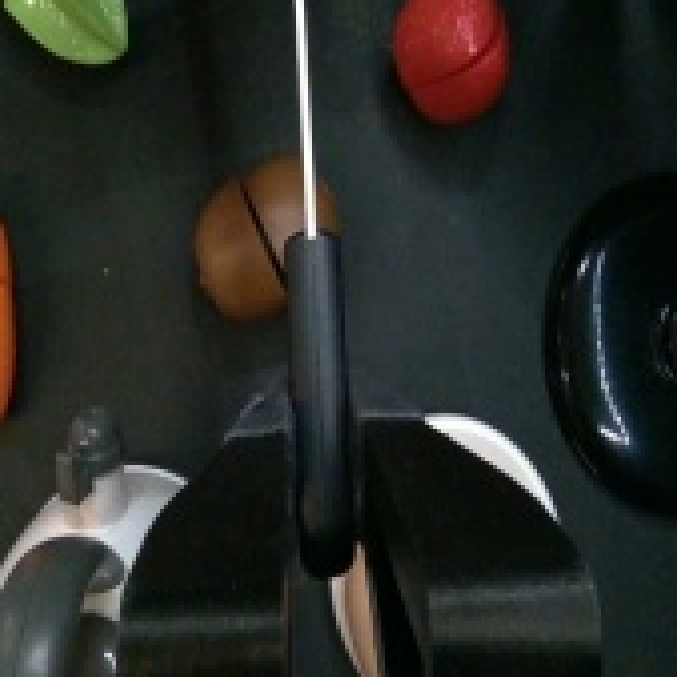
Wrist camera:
[request] Tell me how far into the scene the spot at pixel (126,290) sits, measured from the camera.
[reply] The estimated depth of the spot at pixel (126,290) from the camera is 12.2 in.
[request] Tell me how far into the scene the spot at pixel (182,546) sits, measured from the camera.
[reply] The estimated depth of the spot at pixel (182,546) from the camera is 3.1 in.
[request] Tell me how far into the scene the spot at pixel (366,278) sits, measured from the camera.
[reply] The estimated depth of the spot at pixel (366,278) from the camera is 12.3 in.
[request] Tell me how far into the scene the spot at pixel (490,290) sits, measured from the camera.
[reply] The estimated depth of the spot at pixel (490,290) from the camera is 12.4 in.
[request] Tell me how far into the scene the spot at pixel (382,574) sits, measured from the camera.
[reply] The estimated depth of the spot at pixel (382,574) from the camera is 4.3 in.
[request] Tell me how far into the scene the spot at pixel (342,582) sits, measured from the camera.
[reply] The estimated depth of the spot at pixel (342,582) from the camera is 11.1 in.
